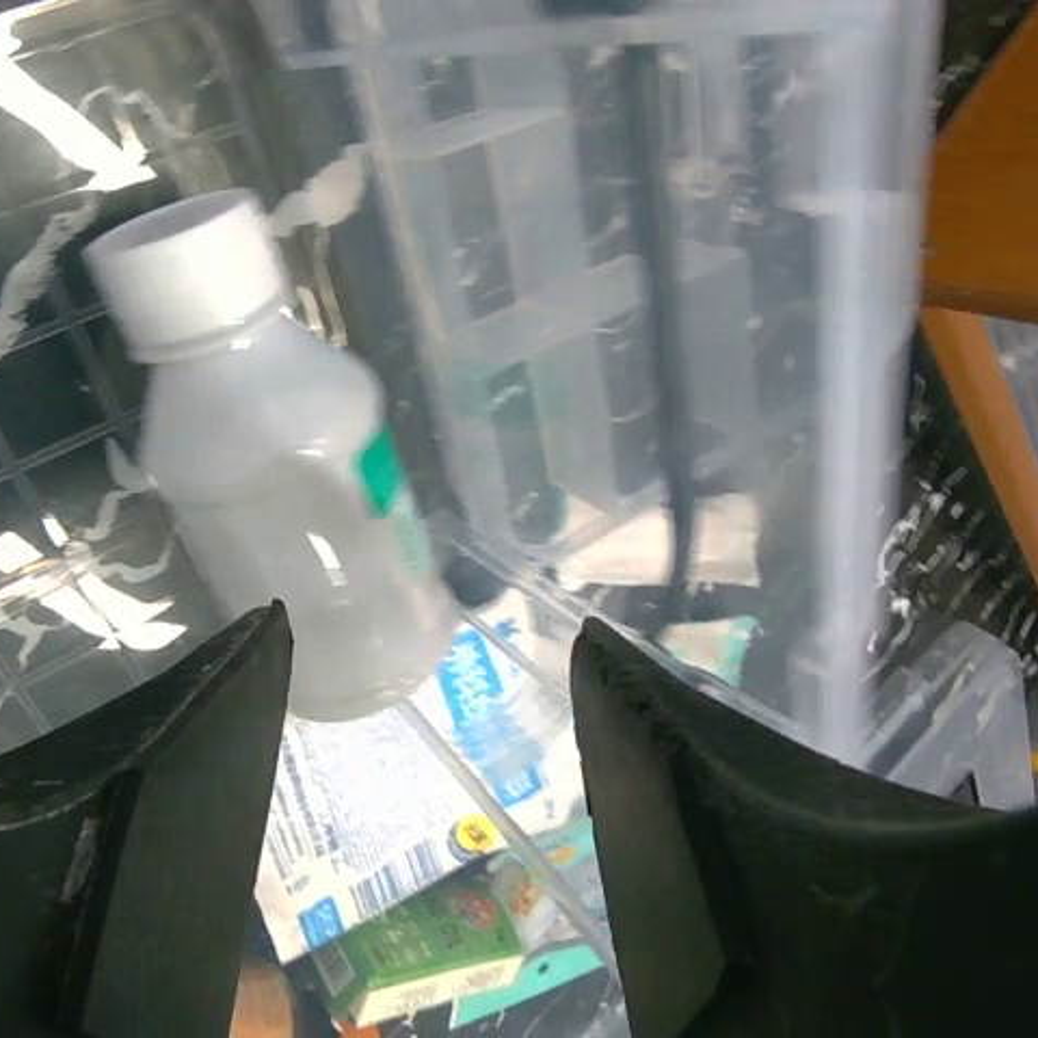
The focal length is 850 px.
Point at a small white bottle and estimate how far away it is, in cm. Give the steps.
Location: (267, 453)
Edges: (171, 510), (382, 396)
Span in pixels = sqrt((382 - 171)**2 + (510 - 396)**2) = 240 px
Physical span ~ 4.3 cm
Depth = focal length * physical span / span in pixels = 850 * 4.3 / 240 = 15.2 cm
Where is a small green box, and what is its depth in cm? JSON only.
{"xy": [444, 946], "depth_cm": 24.8}
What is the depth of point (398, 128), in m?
0.176
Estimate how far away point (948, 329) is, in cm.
26.2
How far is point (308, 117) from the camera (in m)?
0.167
